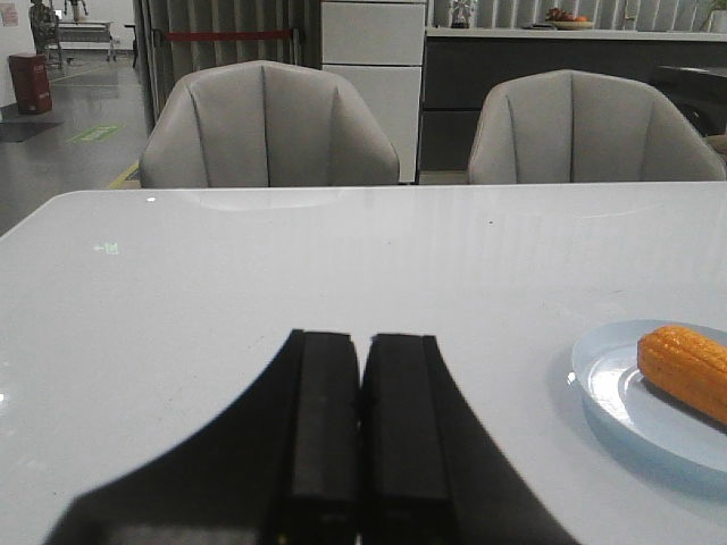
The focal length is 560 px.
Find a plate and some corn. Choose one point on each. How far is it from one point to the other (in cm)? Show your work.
Plate: at (621, 396), depth ~ 41.4 cm
Corn: at (679, 360), depth ~ 40.2 cm
Offset in the image plane ~ 4.6 cm
Depth offset = 41.4 - 40.2 = 1.2 cm
Straight-line distance = sqrt(offset in the image plane**2 + depth offset**2) = sqrt(4.6**2 + 1.2**2) = 4.8 cm
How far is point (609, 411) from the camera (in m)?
0.37
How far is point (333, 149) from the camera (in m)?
1.15
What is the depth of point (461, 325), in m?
0.51
